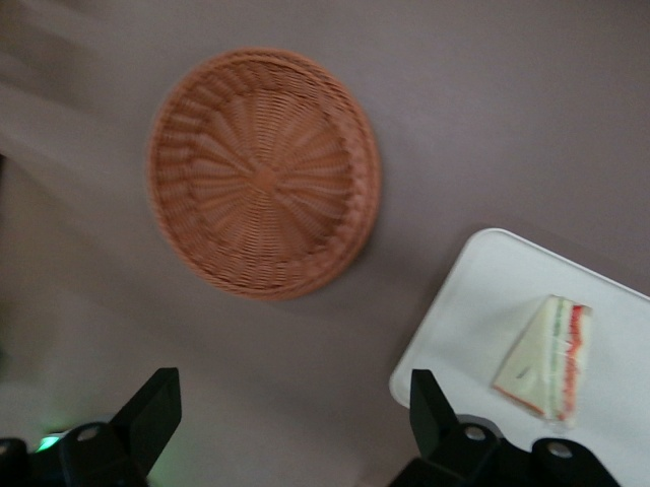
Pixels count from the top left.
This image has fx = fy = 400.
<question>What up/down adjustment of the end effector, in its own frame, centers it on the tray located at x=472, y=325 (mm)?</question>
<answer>98mm down</answer>
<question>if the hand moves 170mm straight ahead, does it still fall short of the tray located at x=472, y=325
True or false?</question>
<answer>true</answer>
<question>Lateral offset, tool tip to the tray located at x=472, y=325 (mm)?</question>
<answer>196mm to the right</answer>
